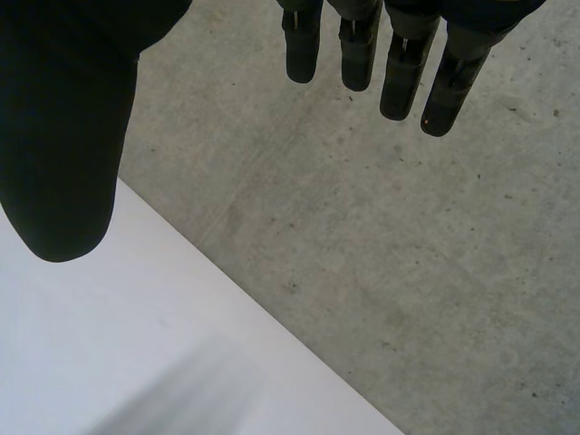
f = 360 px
Prompt: What's the distance from my viewpoint to the surface at [379, 278]? Tell me briefly.
Response: That's 663mm.

Prompt: farther from camera: the surface at [242, 239] or the surface at [266, 363]? Tell me briefly.
Response: The surface at [242, 239], I'd say.

Prompt: So how far away from us is the surface at [510, 206] in this picture? Tell me briefly.
Response: Estimated at 603mm.

Prompt: From this vantage point, how far off is the surface at [268, 223]? Tell me briefly.
Response: Around 716mm.

Prompt: How much distance separates the camera from the surface at [220, 115]? Tell me briefly.
Response: Somewhere near 735mm.

Prompt: Quick one: depth of the surface at [188, 421]? Tell me briefly.
Response: Somewhere near 373mm.

